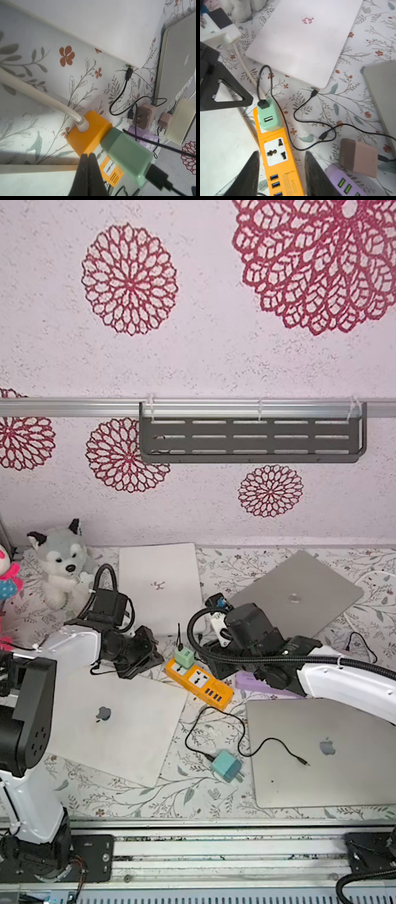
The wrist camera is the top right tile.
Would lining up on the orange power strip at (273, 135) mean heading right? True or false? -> false
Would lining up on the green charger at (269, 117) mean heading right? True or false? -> false
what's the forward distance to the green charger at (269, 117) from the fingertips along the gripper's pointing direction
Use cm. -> 6.3
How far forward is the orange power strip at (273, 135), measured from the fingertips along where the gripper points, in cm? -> 7.9
